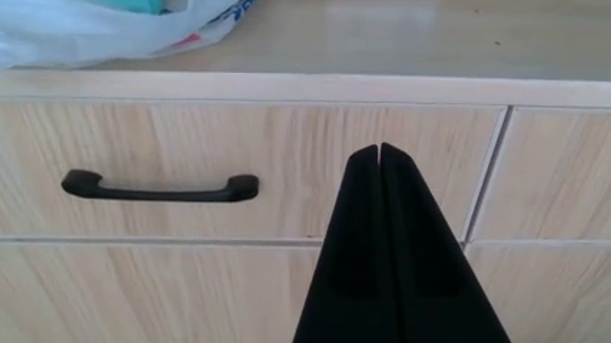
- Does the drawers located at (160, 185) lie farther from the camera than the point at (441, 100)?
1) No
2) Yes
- 2
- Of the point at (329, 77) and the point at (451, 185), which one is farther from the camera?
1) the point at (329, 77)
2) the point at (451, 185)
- 2
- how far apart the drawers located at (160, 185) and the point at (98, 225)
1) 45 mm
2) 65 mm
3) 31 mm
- 2
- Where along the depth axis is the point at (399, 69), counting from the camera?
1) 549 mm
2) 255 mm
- 2
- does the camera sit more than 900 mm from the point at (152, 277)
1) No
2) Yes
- 1
